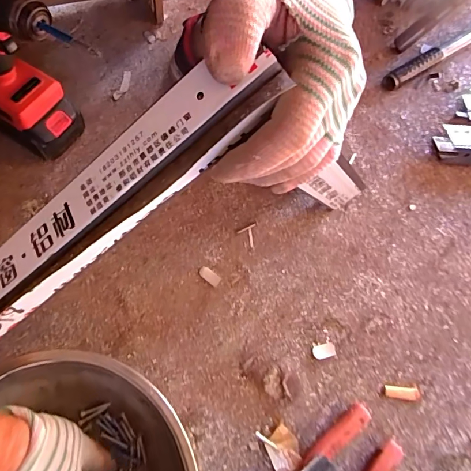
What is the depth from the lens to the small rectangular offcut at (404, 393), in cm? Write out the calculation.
Edges: (383, 392), (420, 395)
Physical size parallel to the image plane: about 4.0 cm
Size in the image = sqrt((420 - 383)^2 + (395 - 392)^2) = 37 px
Focal length: about 390 px
Depth = focal length * physical size / size in the image = 390 * 4.0 / 37 = 42.2 cm
